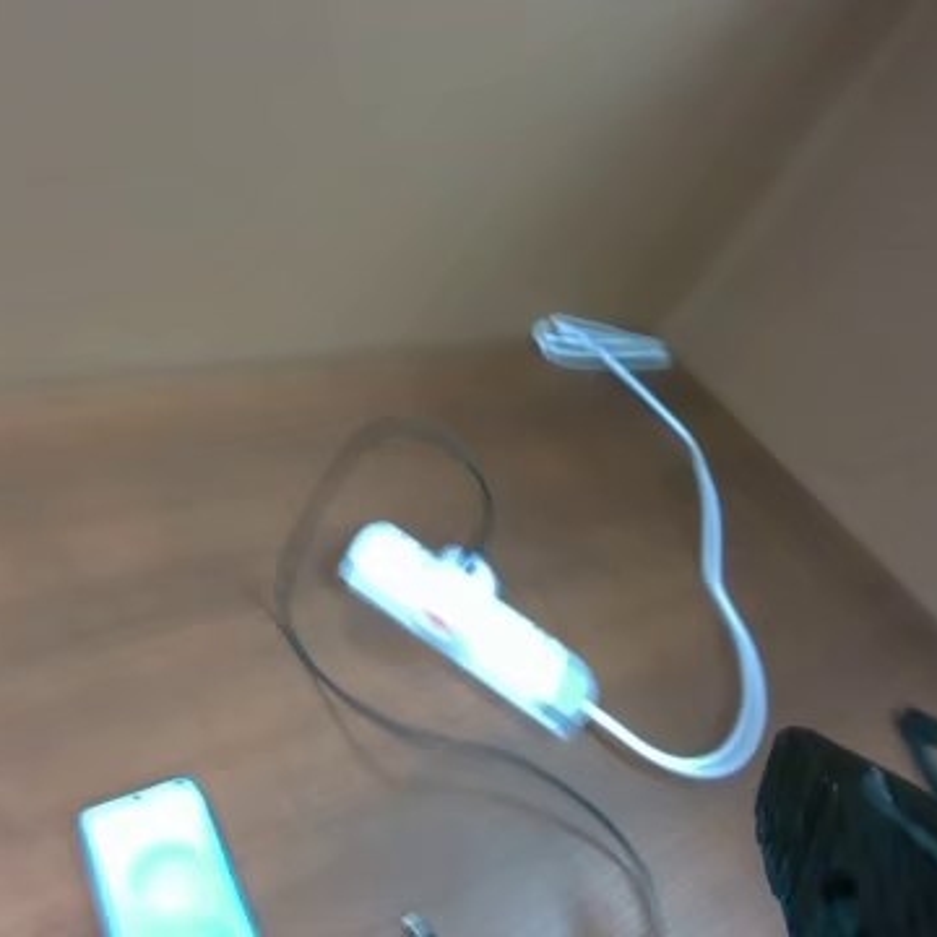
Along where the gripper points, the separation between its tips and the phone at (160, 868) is 24.7 centimeters.
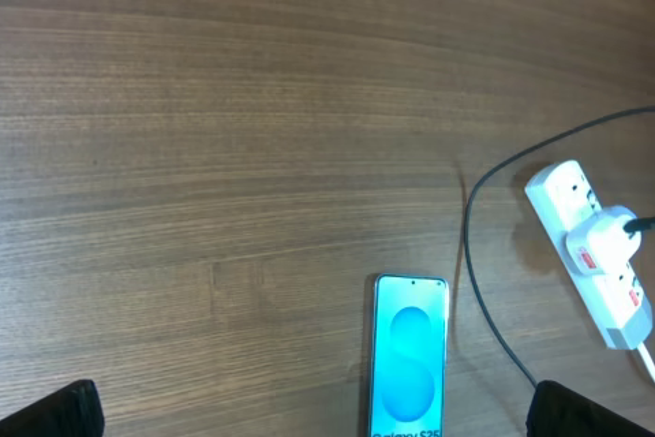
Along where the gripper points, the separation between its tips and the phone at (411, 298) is 24.4 centimeters.
